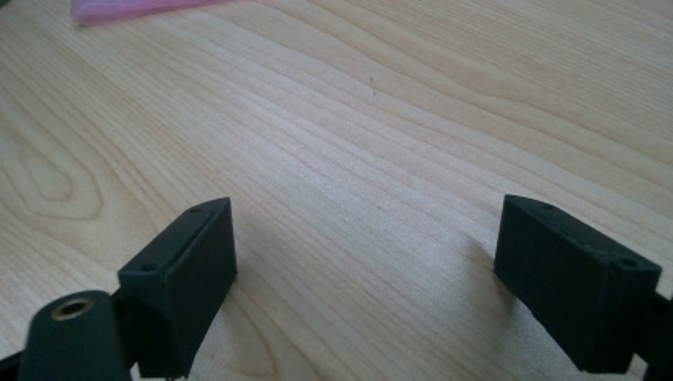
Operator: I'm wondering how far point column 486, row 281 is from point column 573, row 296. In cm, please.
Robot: 3.7 cm
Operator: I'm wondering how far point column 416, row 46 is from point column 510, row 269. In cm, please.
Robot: 10.5 cm
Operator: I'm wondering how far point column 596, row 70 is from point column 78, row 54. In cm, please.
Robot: 22.2 cm
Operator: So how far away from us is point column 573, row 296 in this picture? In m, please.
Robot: 0.064 m
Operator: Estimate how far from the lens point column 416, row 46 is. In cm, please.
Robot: 15.1 cm
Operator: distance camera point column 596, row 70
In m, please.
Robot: 0.142 m
